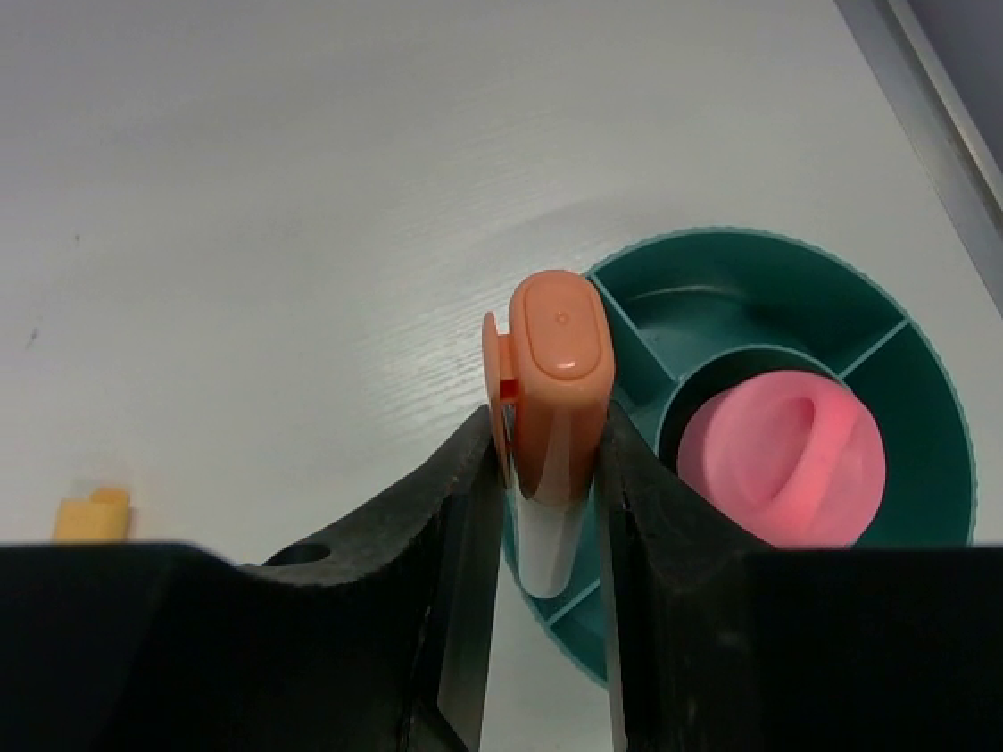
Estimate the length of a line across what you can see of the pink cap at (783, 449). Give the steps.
Actual size ≈ 4.3 cm
Edge pixels: (715, 396), (871, 518)
Apparent size = √((871 - 715)² + (518 - 396)²) = 198 px
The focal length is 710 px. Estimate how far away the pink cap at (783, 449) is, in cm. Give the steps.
Depth = focal length · actual size / apparent size = 710 · 4.3 / 198 = 15.4 cm
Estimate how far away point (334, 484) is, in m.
0.289
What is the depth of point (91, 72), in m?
0.321
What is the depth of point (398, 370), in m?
0.302
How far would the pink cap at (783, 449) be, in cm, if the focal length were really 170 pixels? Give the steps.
Depth = focal length · actual size / apparent size = 170 · 4.3 / 198 = 3.7 cm
